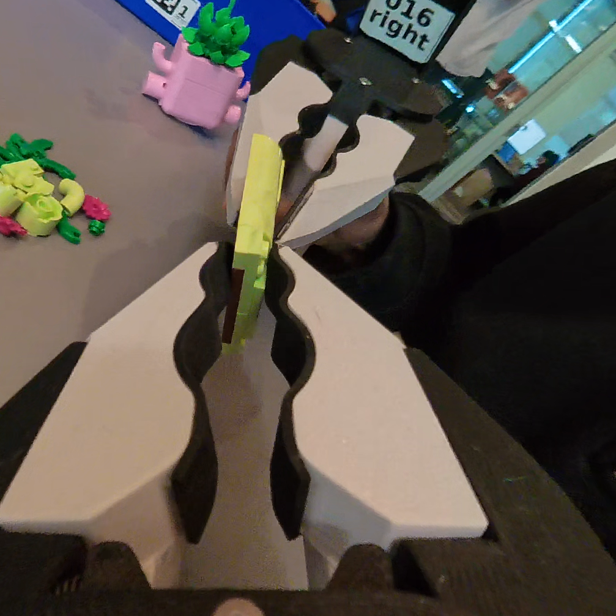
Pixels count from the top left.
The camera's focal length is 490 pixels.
[request] depth of the point at x=571, y=419
Reply in plain English.
[reply] The point at x=571, y=419 sits 0.232 m from the camera.
[request] depth of the point at x=304, y=474
Reply in plain English.
[reply] The range from the camera to the point at x=304, y=474 is 0.072 m.
[request] how about the point at x=45, y=374, is it farther than 0.18 m from the camera
(Y/N)
[reply] N
[request] Could you check which is nearer to the camera, the point at x=136, y=526 or the point at x=237, y=237? Reply in plain English.
[reply] Between the point at x=136, y=526 and the point at x=237, y=237, the lens is nearest to the point at x=136, y=526.
